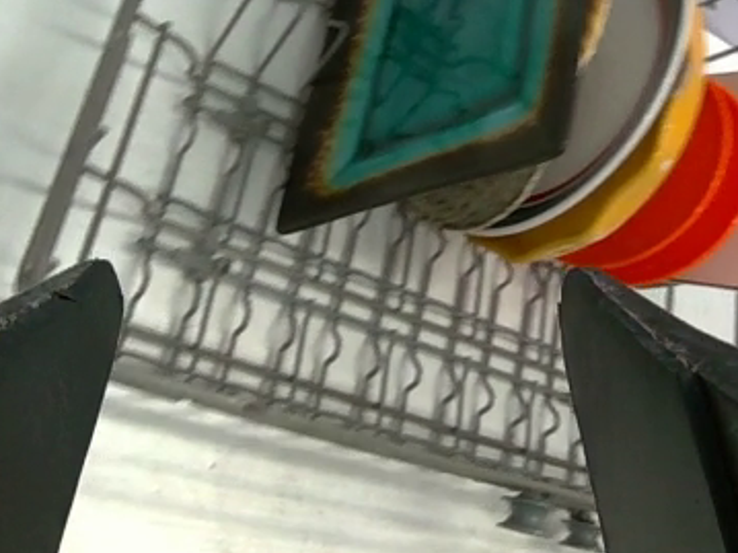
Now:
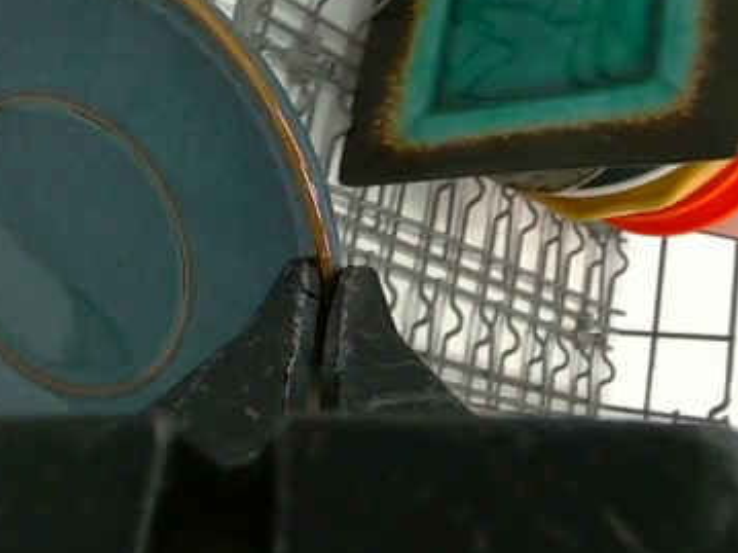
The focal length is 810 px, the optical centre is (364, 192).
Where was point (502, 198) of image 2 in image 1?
[472, 254]
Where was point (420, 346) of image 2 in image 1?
[372, 396]
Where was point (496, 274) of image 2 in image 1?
[466, 330]
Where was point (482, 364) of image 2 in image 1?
[450, 421]
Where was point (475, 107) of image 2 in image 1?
[384, 149]
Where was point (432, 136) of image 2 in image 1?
[350, 180]
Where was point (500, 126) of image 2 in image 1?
[399, 162]
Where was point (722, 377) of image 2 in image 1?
out of view
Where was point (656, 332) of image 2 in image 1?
hidden
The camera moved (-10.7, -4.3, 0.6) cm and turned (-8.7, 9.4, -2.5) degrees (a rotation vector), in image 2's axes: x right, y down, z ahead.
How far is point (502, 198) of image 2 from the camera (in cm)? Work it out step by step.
In image 1: (472, 254)
Lens distortion: small
With the camera's turn undone = (472, 254) rotated by (8.7, -9.4, 2.5) degrees = (338, 132)
Disparity in x = 338 − 502 = -164 px
Pixels from centre = 338 − 364 = -26 px
Depth = (focal length × move right − pixels from centre × move ahead) / disparity = (810 × (-10.7) − (-26) × 0.6) / (-164) = (-8667 − (-15.6)) / (-164) = -8651.4 / (-164) = 52.8 cm
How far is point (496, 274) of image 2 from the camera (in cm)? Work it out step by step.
In image 1: (466, 330)
Lens distortion: small
With the camera's turn undone = (466, 330) rotated by (8.7, -9.4, 2.5) degrees = (329, 206)
Disparity in x = 329 − 496 = -167 px
Pixels from centre = 329 − 364 = -35 px
Depth = (focal length × move right − pixels from centre × move ahead) / disparity = (810 × (-10.7) − (-35) × 0.6) / (-167) = (-8667 − (-21)) / (-167) = -8646 / (-167) = 51.8 cm
